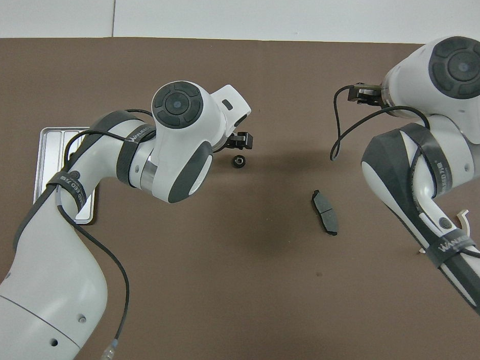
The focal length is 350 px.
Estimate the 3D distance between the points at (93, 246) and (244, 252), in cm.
36.6
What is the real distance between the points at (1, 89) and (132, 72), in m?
0.339
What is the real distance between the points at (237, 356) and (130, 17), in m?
0.905
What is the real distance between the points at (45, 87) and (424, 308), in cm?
110.5
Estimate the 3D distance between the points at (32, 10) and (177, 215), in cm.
68.4
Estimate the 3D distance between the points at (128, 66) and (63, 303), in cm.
70.9
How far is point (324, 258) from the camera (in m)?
0.855
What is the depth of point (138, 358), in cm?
81.8
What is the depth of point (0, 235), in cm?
84.9
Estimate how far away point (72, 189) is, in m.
0.463
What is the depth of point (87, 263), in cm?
39.9
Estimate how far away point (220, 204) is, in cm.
86.7
